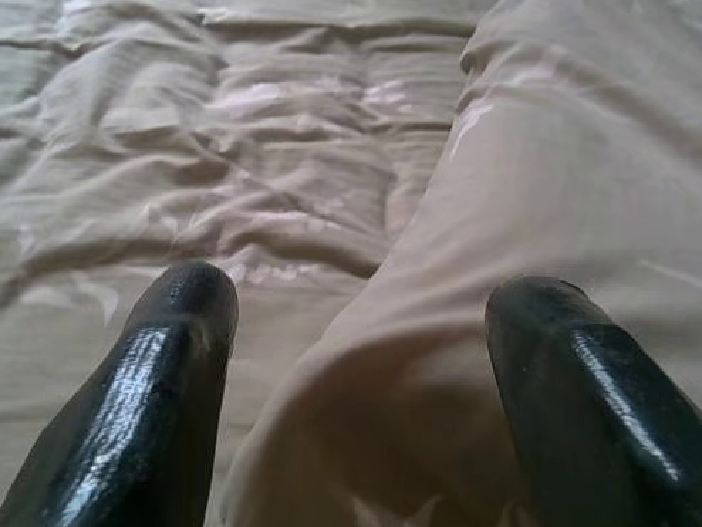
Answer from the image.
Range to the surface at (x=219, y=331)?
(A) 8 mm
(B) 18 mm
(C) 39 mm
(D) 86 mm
D
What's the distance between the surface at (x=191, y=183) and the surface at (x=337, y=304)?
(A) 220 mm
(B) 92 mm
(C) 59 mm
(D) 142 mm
D
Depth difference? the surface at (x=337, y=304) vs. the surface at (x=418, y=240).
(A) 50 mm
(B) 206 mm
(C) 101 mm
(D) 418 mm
A
